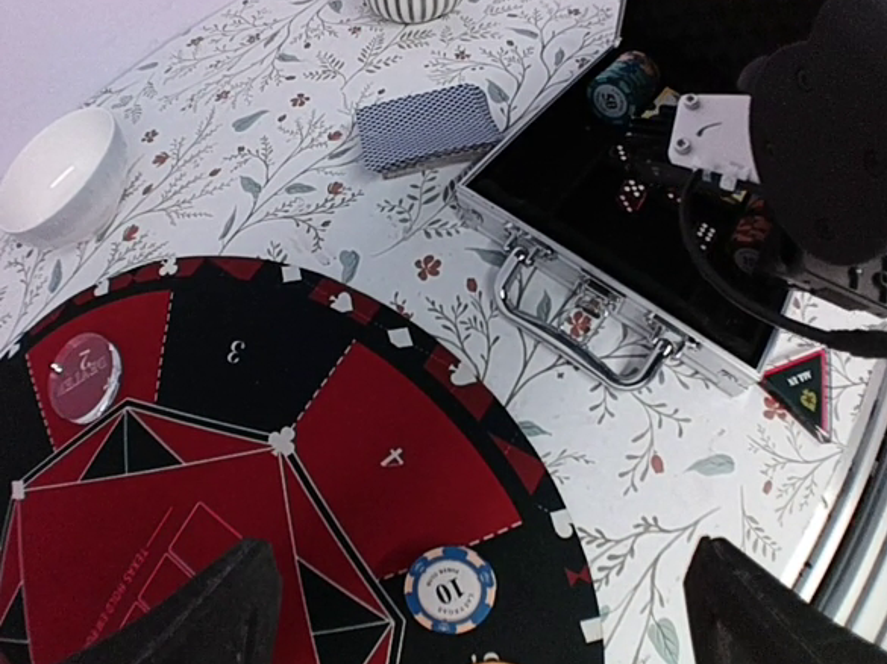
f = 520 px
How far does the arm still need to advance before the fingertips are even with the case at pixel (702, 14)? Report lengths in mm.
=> 302 mm.
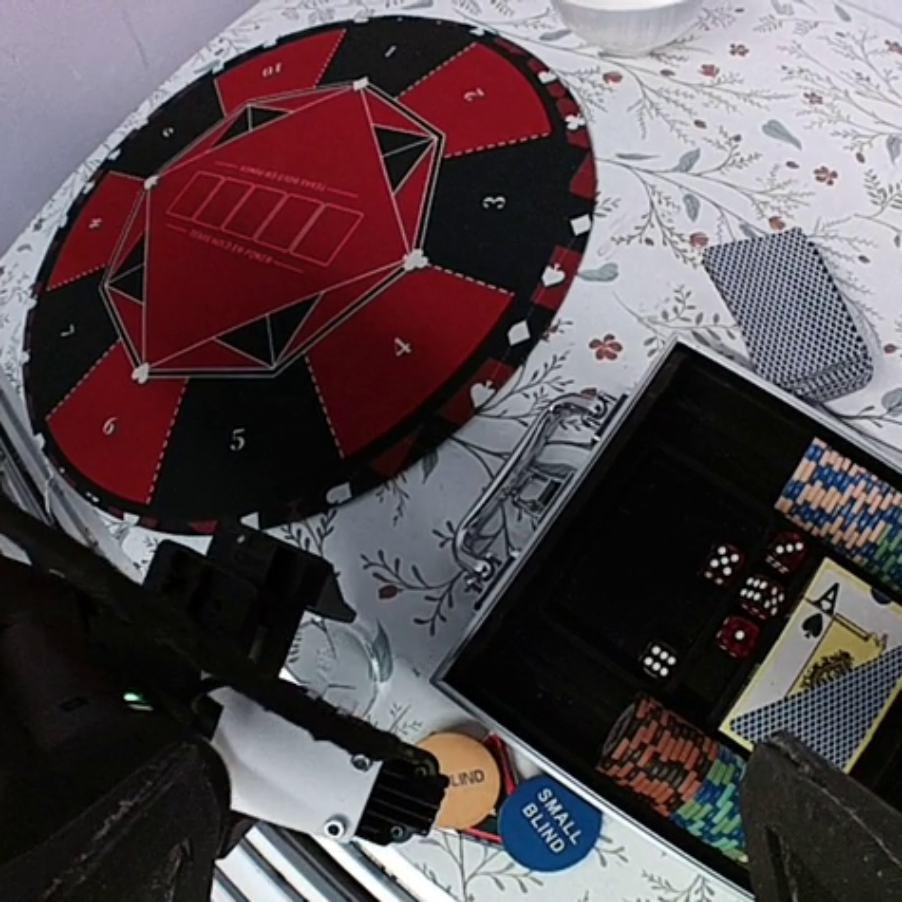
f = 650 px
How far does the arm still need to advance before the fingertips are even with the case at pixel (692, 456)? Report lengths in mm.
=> 209 mm.
